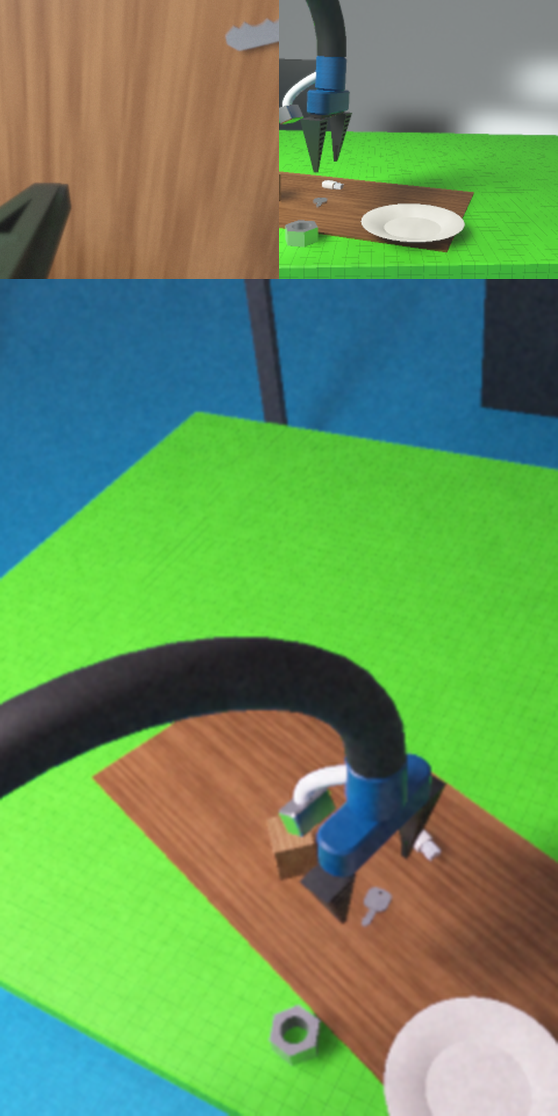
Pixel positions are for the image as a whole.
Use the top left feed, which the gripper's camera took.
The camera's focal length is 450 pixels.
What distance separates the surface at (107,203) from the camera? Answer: 169 millimeters
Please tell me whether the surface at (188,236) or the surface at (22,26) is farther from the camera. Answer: the surface at (188,236)
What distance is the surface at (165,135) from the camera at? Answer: 154 millimeters
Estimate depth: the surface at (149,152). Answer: 157 millimeters
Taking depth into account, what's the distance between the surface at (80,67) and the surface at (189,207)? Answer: 64 millimeters
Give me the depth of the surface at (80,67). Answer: 146 millimeters
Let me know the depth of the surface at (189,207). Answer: 166 millimeters
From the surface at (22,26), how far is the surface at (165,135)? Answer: 58 millimeters
